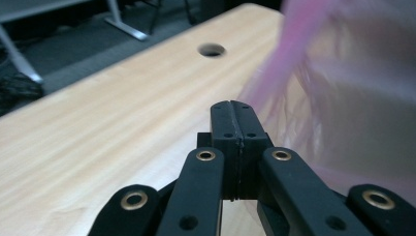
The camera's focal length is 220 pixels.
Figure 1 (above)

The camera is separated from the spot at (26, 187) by 220 mm.
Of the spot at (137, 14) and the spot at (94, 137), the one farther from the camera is the spot at (137, 14).
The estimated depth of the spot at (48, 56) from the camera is 1552 mm.
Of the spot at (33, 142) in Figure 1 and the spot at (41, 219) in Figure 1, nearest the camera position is the spot at (41, 219) in Figure 1.
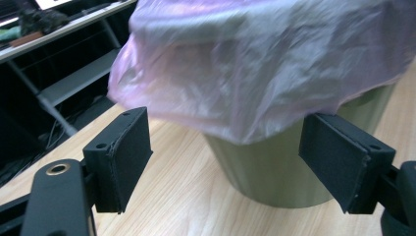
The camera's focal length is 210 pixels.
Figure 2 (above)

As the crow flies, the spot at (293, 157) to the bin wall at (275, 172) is 24 mm.
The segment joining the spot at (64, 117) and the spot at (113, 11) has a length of 1036 mm.
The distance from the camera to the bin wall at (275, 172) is 179 mm.
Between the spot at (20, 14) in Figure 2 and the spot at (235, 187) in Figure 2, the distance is 1576 mm.
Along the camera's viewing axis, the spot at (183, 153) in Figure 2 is 320 mm out.
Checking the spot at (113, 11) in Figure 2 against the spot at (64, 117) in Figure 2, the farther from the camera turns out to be the spot at (64, 117) in Figure 2.
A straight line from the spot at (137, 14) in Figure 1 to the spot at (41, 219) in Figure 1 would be 2169 mm long.
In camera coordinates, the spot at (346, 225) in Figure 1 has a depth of 48 mm.
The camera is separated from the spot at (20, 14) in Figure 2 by 1183 mm.
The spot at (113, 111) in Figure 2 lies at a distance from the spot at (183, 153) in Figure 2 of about 250 mm.
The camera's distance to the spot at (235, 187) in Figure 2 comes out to 244 mm.
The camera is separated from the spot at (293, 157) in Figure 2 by 163 mm.
